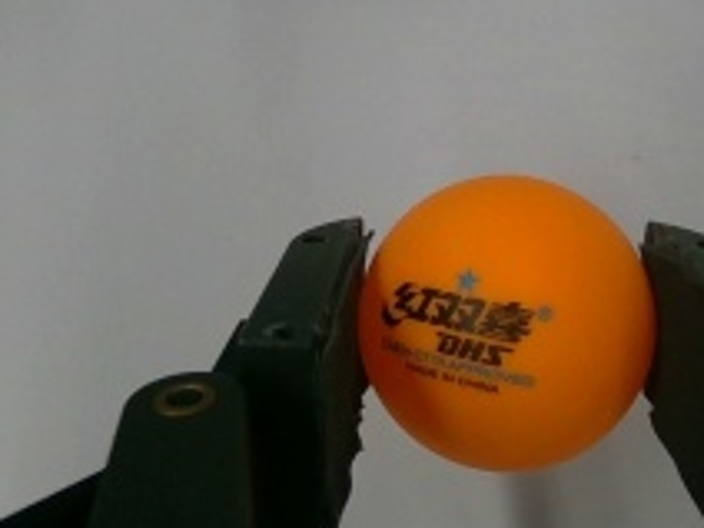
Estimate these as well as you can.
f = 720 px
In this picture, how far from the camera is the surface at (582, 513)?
15 centimetres
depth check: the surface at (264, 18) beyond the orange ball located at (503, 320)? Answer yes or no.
yes
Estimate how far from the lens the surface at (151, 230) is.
19 centimetres
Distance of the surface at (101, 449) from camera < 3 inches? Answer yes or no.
no
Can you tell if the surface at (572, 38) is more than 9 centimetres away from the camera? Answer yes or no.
yes
